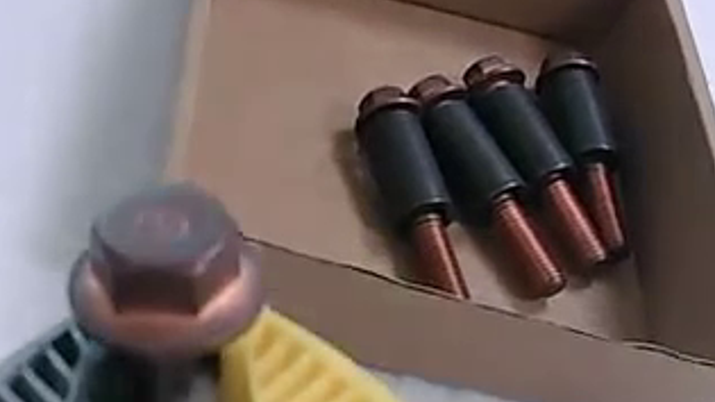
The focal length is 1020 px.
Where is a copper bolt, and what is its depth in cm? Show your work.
Position in the image: (516, 235)
Edge pixels: (495, 200), (551, 294)
Apparent size = √((551 − 495)² + (294 − 200)²) = 109 px
Actual size ≈ 3.0 cm
Distance from the camera = focal length × actual size / apparent size = 1020 × 3.0 / 109 = 28.1 cm
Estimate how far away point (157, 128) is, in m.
0.304
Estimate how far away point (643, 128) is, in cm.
32.8
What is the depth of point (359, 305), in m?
0.250
